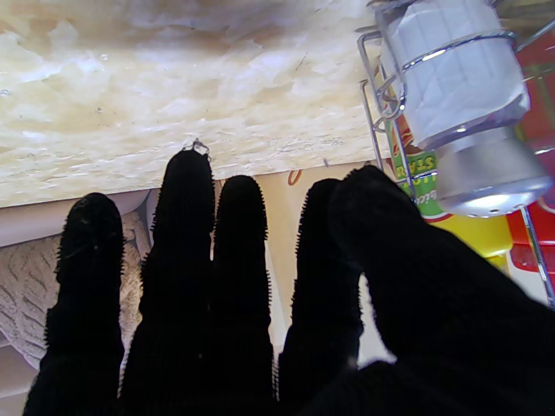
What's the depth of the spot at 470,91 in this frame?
I'd estimate 12.6 cm.

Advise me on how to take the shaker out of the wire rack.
Grip it gently by its body and ease it clear of the wires without knocking the rack over.

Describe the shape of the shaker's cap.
The cap is round, with a short, roughly cylindrical form.

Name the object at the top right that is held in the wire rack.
A shaker with a metal cap

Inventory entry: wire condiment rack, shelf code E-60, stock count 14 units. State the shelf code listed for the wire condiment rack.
The shelf code listed for the wire condiment rack is E-60.

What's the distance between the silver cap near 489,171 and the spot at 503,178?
Straight line: 0.5 cm.

